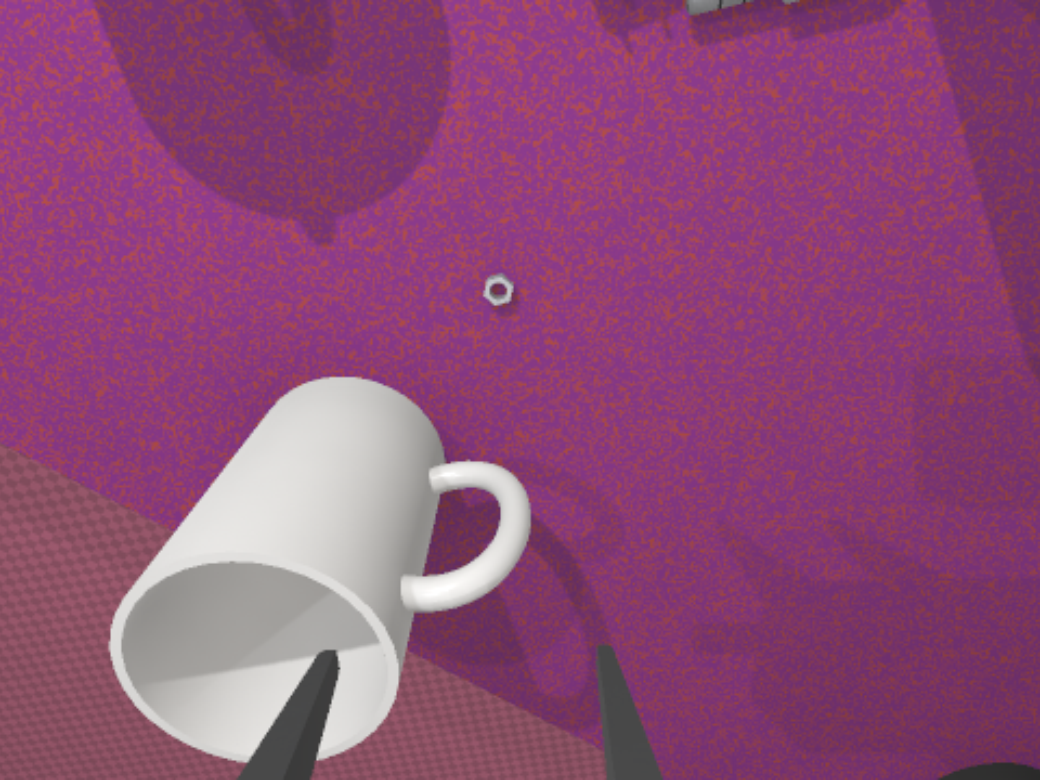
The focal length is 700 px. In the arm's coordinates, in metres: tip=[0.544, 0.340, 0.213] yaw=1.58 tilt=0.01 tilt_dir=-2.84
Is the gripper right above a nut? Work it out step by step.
Nut: pixel (495, 297)
Spot straight below the gripper: (508, 294)
Gap right in the image: about -0.005 m
Gap up in the image: about -0.002 m
Image right, in the arm's axes = (cos(yaw), sin(yaw)) = (cos(1.58), sin(1.58)) = (-0.009, 1.000)
Image up, in the arm's axes = (-sin(yaw), cos(yaw)) = (-1.000, -0.009)
Move = gap right * image right + gap up * image up = -0.005 * (-0.009, 1.000) + (-0.002) * (-1.000, -0.009) = (0.002, -0.005) m
Goal = tip + move = (0.544, 0.340) + (0.002, -0.005) = (0.546, 0.335) m
Distance to move = sqrt(0.002^2 + (-0.005)^2) = 0.005 m
Lined up (within 0.02 m)? 0.005 < 0.02, so yes
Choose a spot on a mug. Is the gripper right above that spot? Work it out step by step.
Mug: pixel (323, 521)
Spot straight below the gripper: (508, 294)
Gap right in the image: about -0.049 m
Gap up in the image: about -0.038 m
Image right, in the arm's axes = (cos(yaw), sin(yaw)) = (cos(1.58), sin(1.58)) = (-0.009, 1.000)
Image up, in the arm's axes = (-sin(yaw), cos(yaw)) = (-1.000, -0.009)
Move = gap right * image right + gap up * image up = -0.049 * (-0.009, 1.000) + (-0.038) * (-1.000, -0.009) = (0.038, -0.049) m
Goal = tip + move = (0.544, 0.340) + (0.038, -0.049) = (0.582, 0.291) m
Distance to move = sqrt(0.038^2 + (-0.049)^2) = 0.062 m
Lined up (within 0.02 m)? 0.062 >= 0.02, so no
